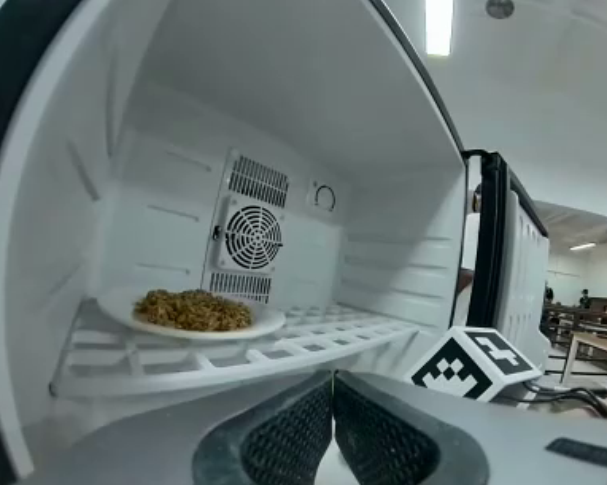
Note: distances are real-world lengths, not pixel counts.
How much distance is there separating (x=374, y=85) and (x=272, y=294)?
28.3 cm

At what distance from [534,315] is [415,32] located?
104.68 inches

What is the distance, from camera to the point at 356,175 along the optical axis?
38.8cm

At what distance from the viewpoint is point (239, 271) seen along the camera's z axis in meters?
0.298

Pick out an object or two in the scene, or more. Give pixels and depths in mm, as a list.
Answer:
- fan (243,234): 293 mm
- loaded plate (196,314): 159 mm
- rack (296,349): 164 mm

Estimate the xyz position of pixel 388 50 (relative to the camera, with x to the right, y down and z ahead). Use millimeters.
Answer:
(60, -146, 146)

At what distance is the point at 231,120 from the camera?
0.903 ft

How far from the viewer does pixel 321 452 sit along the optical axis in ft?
0.280

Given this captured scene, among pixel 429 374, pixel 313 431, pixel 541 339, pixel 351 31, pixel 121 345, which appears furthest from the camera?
pixel 541 339

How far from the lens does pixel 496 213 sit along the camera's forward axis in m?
0.257

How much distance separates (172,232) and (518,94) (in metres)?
3.268

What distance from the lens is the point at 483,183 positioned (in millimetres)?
275

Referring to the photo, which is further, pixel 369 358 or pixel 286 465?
pixel 369 358

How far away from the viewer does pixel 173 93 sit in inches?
8.81

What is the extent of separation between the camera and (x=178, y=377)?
9.7 cm

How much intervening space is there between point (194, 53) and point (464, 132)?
287.6 centimetres

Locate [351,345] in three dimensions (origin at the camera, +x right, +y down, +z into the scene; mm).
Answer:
(40, 87, 189)

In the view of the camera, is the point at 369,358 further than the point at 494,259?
Yes
